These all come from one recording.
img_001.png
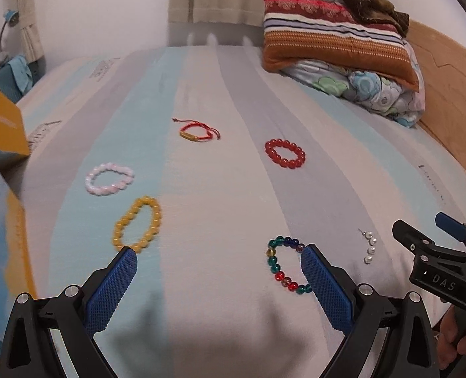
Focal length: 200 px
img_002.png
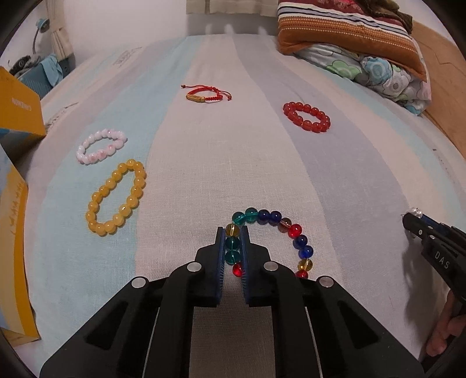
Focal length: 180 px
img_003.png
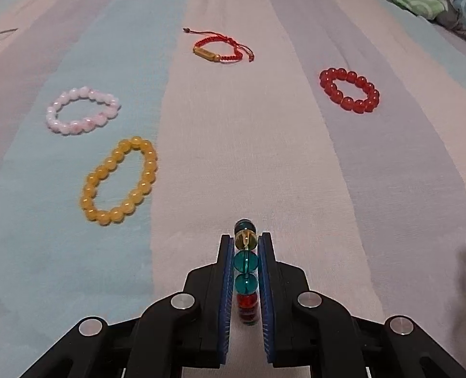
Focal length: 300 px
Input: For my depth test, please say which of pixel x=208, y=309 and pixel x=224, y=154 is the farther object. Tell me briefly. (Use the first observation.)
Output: Pixel x=224, y=154 is the more distant one.
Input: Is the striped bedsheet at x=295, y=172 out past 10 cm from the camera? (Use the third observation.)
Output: yes
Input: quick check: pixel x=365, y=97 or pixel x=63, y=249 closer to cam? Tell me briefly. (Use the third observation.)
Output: Pixel x=63, y=249.
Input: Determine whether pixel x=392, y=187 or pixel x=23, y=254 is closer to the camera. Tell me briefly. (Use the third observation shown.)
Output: Pixel x=23, y=254, it seems.
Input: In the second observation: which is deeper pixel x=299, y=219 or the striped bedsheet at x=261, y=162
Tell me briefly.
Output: The more distant is the striped bedsheet at x=261, y=162.
